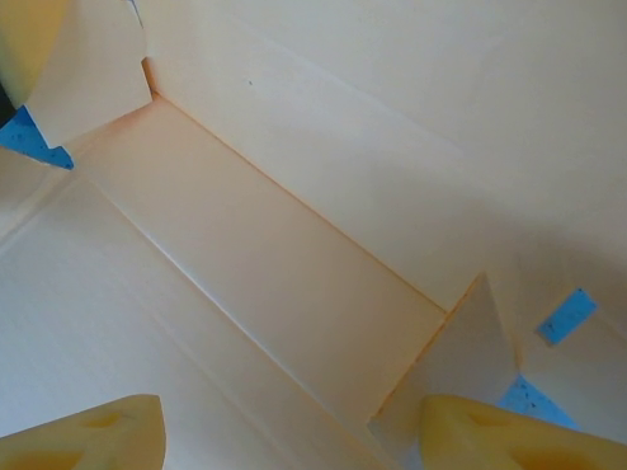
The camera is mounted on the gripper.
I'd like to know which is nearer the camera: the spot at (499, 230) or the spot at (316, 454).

spot at (499, 230)

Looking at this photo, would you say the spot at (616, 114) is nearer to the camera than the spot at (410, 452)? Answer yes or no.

Yes.

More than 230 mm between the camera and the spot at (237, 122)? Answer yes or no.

No.

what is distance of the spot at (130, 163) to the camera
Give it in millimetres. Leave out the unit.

156

